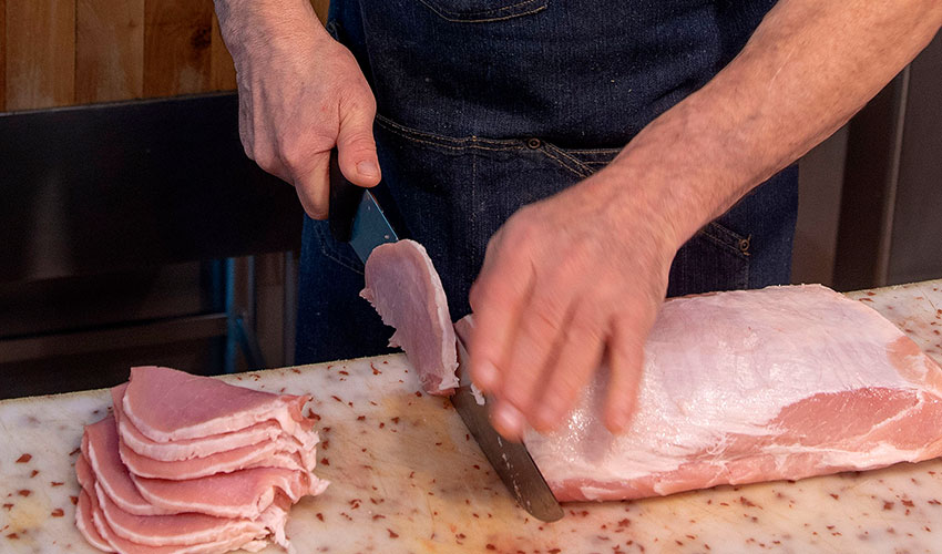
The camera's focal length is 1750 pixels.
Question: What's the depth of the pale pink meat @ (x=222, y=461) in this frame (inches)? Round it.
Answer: 39 inches

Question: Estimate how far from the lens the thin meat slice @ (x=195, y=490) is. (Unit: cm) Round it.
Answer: 99 centimeters

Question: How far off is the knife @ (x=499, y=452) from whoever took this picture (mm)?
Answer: 1042 millimeters

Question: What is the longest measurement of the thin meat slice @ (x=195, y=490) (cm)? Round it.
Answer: 13 centimeters

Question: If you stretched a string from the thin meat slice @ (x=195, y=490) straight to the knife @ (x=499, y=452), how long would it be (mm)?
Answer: 181 millimeters

